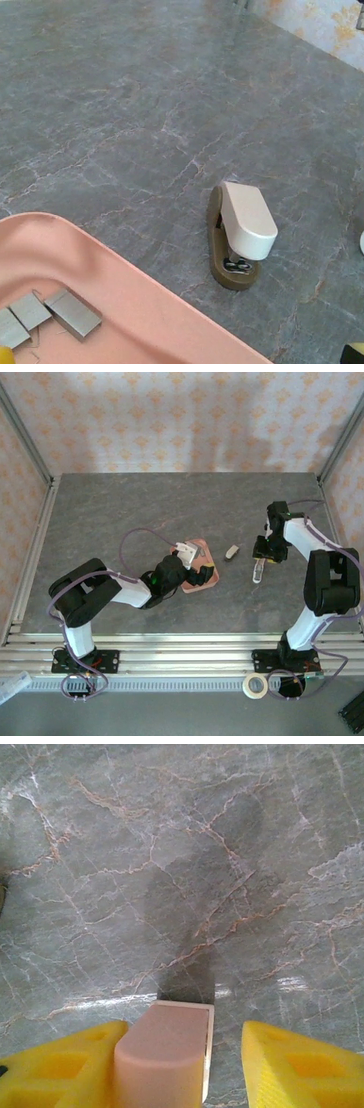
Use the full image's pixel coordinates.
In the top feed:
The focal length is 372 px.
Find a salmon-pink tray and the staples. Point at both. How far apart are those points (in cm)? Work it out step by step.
Salmon-pink tray: pixel (186, 358), depth ≈ 15.8 cm
Staples: pixel (73, 312), depth ≈ 17.3 cm
Offset in the image plane ≈ 5.5 cm
Depth offset = 17.3 - 15.8 = 1.5 cm
Straight-line distance = √(offset in the image plane² + depth offset²) = √(5.5² + 1.5²) = 5.7 cm
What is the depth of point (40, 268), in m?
0.182
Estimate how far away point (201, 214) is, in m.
0.248
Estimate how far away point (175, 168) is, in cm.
27.5
